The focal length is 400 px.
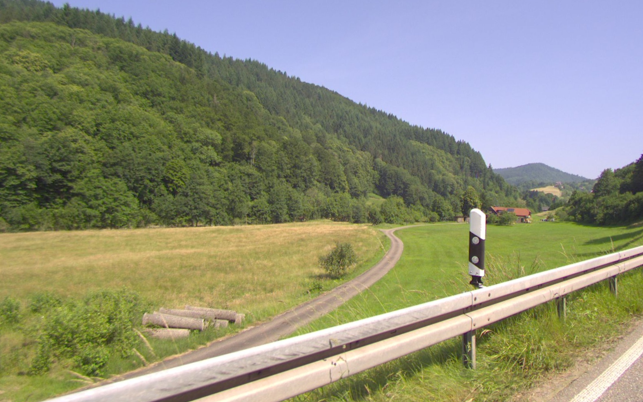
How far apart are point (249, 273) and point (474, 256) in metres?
38.8

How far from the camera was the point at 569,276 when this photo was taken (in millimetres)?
34113

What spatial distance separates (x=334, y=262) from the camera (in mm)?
49494

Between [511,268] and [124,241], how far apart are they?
2713 inches

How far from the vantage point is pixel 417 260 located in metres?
66.1

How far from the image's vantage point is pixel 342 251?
50.1m

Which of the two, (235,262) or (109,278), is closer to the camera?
(109,278)

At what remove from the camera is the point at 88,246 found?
73.6 metres

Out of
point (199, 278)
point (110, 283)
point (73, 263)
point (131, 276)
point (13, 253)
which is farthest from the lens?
point (13, 253)

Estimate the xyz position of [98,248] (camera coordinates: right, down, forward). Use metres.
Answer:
(-38.01, 7.82, 71.21)

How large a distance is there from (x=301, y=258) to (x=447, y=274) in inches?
950

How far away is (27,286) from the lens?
38866 mm

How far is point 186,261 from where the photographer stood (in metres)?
54.5

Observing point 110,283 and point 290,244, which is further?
point 290,244

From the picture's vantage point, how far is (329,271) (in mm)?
56176

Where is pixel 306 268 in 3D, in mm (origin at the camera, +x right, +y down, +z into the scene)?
(-2026, 9193, 58040)

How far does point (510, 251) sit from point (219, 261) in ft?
179

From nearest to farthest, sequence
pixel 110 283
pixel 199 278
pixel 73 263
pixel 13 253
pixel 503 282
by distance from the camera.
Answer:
1. pixel 503 282
2. pixel 110 283
3. pixel 199 278
4. pixel 73 263
5. pixel 13 253

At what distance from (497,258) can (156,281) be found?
51.0 m

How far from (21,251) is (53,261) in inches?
529

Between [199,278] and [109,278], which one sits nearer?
[109,278]

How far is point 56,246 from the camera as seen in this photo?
230ft

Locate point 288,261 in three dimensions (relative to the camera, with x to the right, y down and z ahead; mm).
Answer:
(-4781, 8734, 60919)
